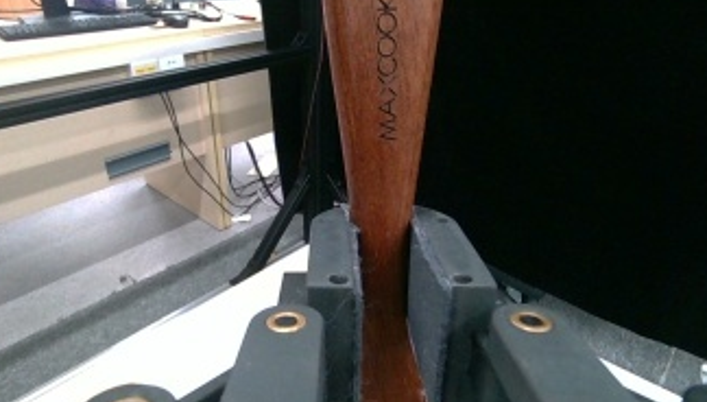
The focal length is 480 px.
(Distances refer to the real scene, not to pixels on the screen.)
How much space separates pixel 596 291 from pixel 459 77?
0.628 metres

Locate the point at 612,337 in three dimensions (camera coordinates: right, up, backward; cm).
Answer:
(70.2, -37.2, -130.3)

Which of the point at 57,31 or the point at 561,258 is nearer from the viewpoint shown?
the point at 561,258

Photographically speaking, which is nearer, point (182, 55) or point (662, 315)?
point (662, 315)

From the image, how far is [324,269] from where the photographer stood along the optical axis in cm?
8.2

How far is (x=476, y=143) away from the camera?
48.23 inches

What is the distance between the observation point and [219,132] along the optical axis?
65.34 inches

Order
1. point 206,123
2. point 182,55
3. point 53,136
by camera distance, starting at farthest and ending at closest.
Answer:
point 206,123
point 182,55
point 53,136

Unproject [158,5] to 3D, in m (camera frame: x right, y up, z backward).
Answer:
(-0.696, 0.695, -1.675)

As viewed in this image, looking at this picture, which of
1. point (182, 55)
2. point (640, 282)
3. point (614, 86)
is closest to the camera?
point (614, 86)

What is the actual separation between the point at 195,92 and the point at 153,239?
578 millimetres

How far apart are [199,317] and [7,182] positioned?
3.270ft

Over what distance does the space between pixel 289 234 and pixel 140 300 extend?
604 millimetres

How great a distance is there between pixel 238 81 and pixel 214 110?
0.459 feet

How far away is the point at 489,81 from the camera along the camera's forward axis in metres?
1.139

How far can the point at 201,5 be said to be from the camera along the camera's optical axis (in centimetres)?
175.0

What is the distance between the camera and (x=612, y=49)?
96.0 cm

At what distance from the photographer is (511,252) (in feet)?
4.250

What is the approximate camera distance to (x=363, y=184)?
0.095m

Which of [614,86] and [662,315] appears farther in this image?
[662,315]

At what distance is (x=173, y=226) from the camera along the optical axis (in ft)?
5.957

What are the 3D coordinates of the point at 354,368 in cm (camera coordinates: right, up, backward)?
(0.0, -2.9, -8.0)

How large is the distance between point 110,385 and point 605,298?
3.709 ft
